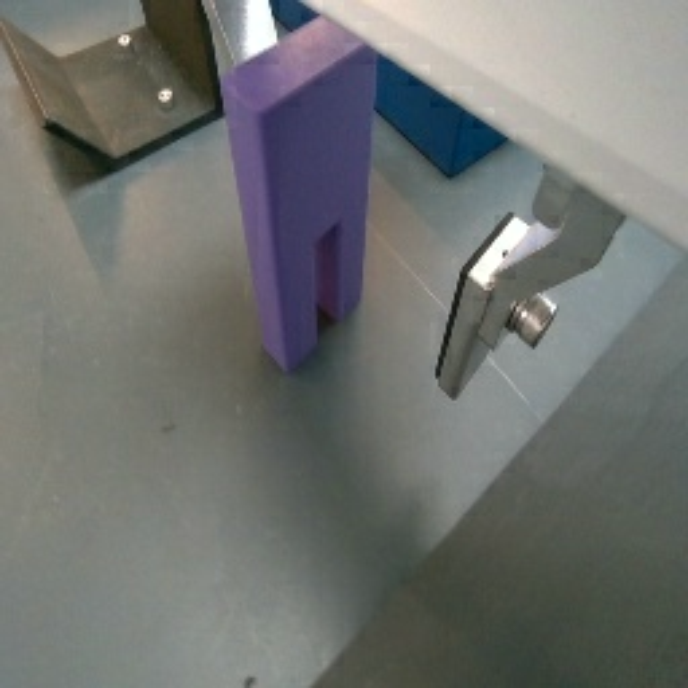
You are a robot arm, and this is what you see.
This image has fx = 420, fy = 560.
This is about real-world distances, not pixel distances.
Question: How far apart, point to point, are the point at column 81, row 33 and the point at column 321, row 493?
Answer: Approx. 363 mm.

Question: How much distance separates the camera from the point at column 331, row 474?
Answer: Approx. 174 mm.

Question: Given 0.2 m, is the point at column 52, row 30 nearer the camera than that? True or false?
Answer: False.

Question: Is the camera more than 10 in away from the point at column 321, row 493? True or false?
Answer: False.

